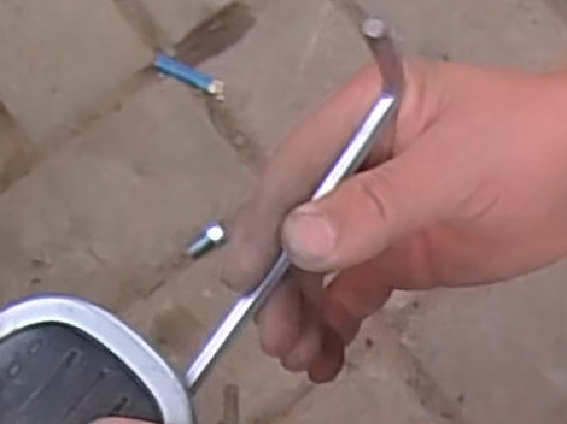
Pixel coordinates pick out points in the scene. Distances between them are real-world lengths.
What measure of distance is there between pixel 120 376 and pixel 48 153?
0.314m

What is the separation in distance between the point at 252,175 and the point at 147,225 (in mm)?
66

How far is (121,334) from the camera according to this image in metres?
0.254

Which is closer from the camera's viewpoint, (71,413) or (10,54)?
(71,413)

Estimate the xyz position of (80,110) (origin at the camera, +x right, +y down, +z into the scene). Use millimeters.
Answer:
(-117, -58, 547)

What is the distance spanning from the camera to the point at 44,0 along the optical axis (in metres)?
0.562

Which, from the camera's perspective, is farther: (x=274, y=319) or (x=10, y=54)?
(x=10, y=54)

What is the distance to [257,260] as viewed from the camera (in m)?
0.269

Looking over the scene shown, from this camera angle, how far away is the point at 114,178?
536 mm

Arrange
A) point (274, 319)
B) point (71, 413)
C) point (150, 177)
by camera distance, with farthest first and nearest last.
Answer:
point (150, 177), point (274, 319), point (71, 413)

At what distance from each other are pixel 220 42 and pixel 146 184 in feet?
0.312

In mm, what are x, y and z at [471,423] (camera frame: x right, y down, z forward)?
(102, 115, 504)

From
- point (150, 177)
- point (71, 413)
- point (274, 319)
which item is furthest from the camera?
point (150, 177)

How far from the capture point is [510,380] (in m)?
0.509

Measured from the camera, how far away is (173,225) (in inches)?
20.87

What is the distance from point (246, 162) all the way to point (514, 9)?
181mm

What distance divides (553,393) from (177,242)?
22.2 cm

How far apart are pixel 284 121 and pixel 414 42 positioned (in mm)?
90

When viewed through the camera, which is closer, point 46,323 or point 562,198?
point 46,323

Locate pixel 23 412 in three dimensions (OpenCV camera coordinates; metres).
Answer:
(-0.068, 0.053, 0.243)

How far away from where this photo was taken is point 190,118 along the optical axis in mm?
543

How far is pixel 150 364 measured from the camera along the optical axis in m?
0.252

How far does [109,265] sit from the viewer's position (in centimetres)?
52.4
